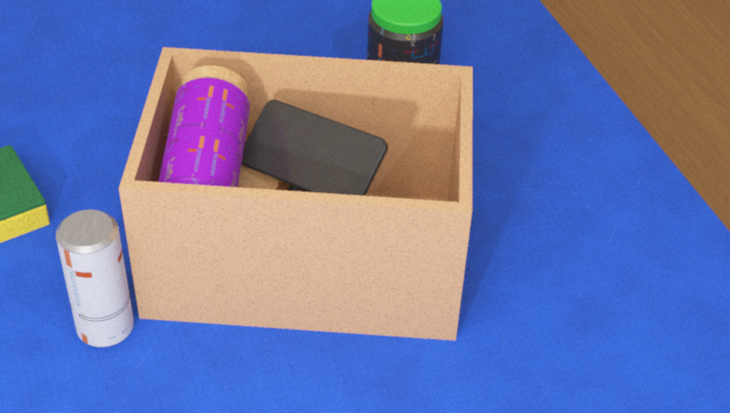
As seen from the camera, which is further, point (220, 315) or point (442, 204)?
point (220, 315)

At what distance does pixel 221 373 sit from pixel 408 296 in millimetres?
184

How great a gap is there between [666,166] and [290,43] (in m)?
0.470

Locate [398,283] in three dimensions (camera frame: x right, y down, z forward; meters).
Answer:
(0.030, 0.069, 1.076)

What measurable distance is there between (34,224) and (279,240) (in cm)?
30.4

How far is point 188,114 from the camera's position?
1078mm

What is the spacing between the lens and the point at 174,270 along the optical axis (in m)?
1.084

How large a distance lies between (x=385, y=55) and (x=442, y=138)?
0.188 m

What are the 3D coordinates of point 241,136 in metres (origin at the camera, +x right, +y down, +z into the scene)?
(-0.113, -0.064, 1.092)

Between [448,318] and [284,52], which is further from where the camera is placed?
[284,52]

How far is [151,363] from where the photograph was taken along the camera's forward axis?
3.599 feet

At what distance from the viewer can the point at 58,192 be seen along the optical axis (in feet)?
4.117

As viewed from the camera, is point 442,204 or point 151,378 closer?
point 442,204

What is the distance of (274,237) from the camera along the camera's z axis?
104.6cm

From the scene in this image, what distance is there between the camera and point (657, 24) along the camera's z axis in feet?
10.124

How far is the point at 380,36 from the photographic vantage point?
4.388 ft

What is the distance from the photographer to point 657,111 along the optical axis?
2.833 metres
